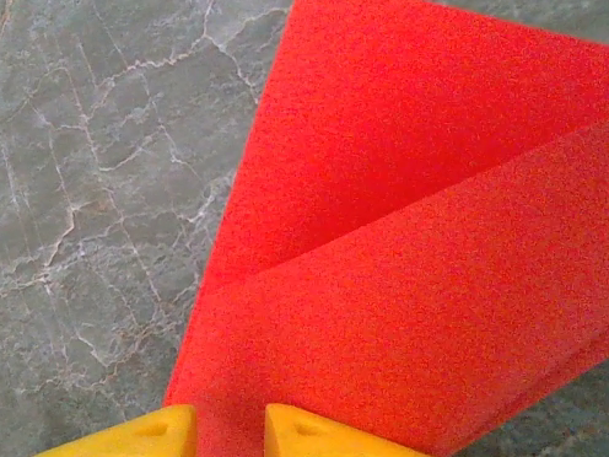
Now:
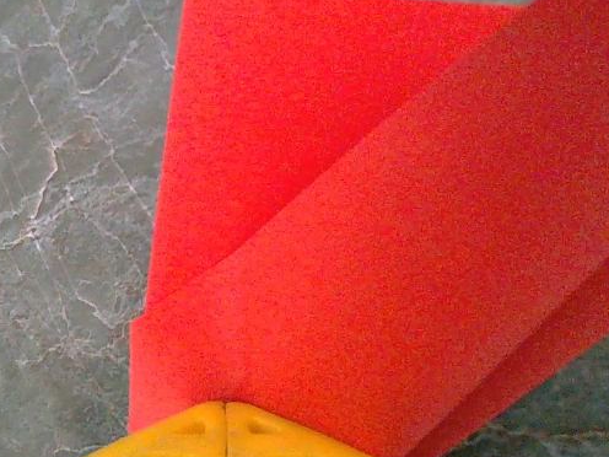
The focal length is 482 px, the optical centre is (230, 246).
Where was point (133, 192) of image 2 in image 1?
[136, 254]
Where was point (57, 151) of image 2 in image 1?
[74, 213]
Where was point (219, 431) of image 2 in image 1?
moved
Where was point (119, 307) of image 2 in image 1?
[114, 349]
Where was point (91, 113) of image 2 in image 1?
[108, 187]
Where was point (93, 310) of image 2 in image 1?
[91, 349]
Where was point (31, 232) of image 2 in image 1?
[43, 277]
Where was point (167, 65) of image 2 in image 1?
[174, 159]
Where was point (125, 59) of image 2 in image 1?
[141, 149]
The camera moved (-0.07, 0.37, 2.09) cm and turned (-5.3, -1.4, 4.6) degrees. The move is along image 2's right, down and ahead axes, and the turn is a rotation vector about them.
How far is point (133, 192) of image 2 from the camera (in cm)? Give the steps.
Match in image 1: (136, 254)
Lens distortion: small
Without the rotation = (136, 254) rotated by (5.3, 1.4, -4.6) degrees = (147, 216)
Parallax in y = 216 - 192 = 24 px
Pixels from centre = 216 - 246 = -30 px
Depth = (focal length * move down - pixels from centre * move ahead) / parallax = (482 * 0.37 - (-30) * 2.09) / 24 = (178.34 - (-62.7)) / 24 = 241.04 / 24 = 10.0 cm
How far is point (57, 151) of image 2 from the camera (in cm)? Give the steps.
Match in image 1: (74, 213)
Lens distortion: small
Without the rotation = (74, 213) rotated by (5.3, 1.4, -4.6) degrees = (82, 181)
Parallax in y = 181 - 151 = 30 px
Pixels from centre = 181 - 246 = -65 px
Depth = (focal length * move down - pixels from centre * move ahead) / parallax = (482 * 0.37 - (-65) * 2.09) / 30 = (178.34 - (-135.85)) / 30 = 314.19 / 30 = 10.5 cm
